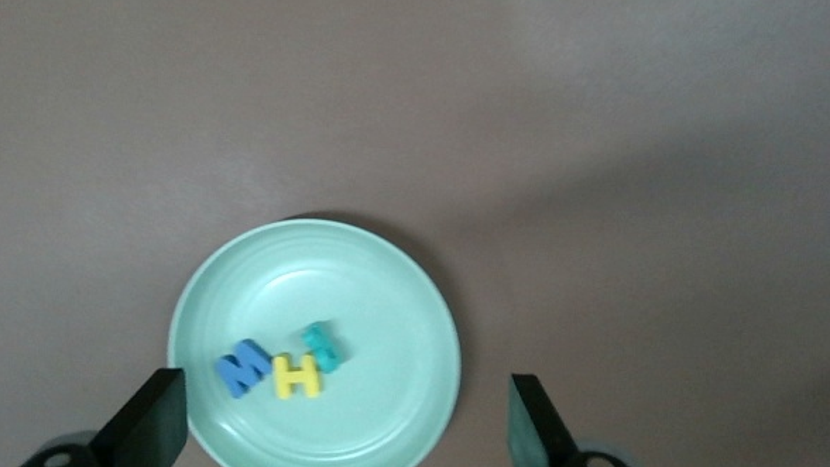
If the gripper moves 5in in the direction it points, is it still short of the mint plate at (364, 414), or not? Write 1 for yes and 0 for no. 1
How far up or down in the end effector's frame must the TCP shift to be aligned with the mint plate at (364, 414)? 4.5in down
